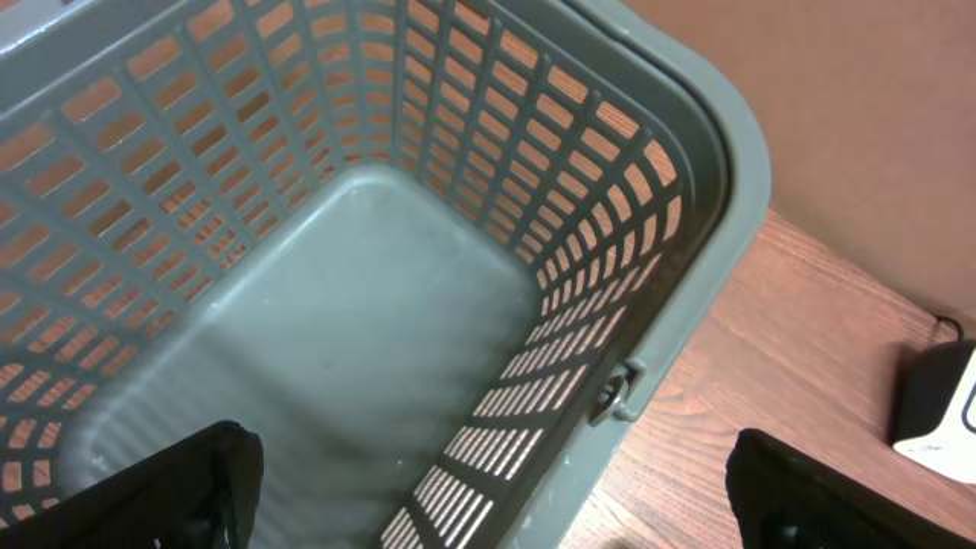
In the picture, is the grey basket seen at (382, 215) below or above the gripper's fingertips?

Above.

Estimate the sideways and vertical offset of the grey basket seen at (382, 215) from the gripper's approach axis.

10.1 cm left / 8.2 cm down.

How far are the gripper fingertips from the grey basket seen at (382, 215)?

About 39.3 cm.

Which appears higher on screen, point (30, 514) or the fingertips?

The fingertips.

